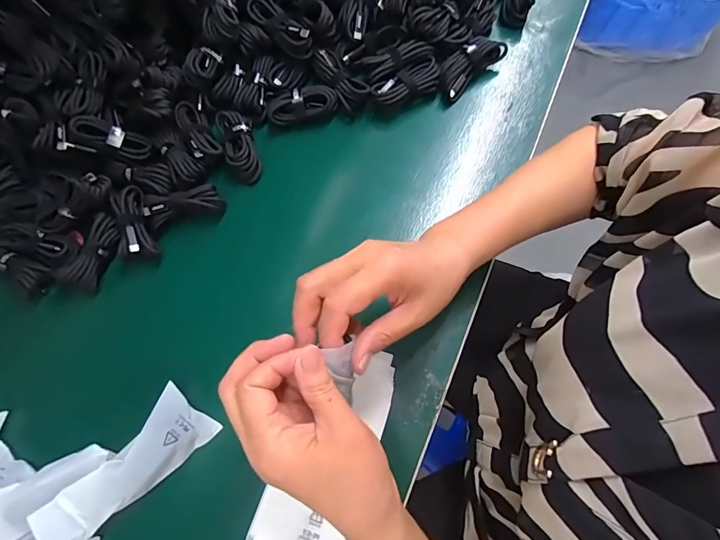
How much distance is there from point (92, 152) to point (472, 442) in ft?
1.586

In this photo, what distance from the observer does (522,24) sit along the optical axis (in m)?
0.467

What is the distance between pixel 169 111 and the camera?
1.355 ft

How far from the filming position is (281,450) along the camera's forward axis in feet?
0.730

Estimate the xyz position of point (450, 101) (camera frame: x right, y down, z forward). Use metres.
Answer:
(0.099, -0.186, 0.449)

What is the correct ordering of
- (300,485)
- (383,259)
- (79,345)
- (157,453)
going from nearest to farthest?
(300,485) → (383,259) → (157,453) → (79,345)

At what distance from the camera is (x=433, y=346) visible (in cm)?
38.8

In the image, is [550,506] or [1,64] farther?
[1,64]

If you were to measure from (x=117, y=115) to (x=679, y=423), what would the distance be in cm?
54.7

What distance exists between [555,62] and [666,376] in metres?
0.386

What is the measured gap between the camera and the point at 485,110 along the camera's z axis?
1.475 feet

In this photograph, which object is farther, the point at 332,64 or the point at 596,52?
the point at 596,52

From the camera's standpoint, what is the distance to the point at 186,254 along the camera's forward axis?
1.433 ft

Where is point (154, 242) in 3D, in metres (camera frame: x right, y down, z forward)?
(-0.205, -0.027, 0.411)

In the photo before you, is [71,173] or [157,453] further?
[71,173]

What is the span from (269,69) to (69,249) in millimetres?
280

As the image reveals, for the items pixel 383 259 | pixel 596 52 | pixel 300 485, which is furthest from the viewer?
pixel 596 52

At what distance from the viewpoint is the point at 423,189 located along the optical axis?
1.408 feet

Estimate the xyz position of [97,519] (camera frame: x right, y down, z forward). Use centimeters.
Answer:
(-21.1, 20.0, 33.3)

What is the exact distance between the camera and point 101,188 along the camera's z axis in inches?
15.77

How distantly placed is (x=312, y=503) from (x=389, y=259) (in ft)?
0.481

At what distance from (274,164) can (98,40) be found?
0.210 metres

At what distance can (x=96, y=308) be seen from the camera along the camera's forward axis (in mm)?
399
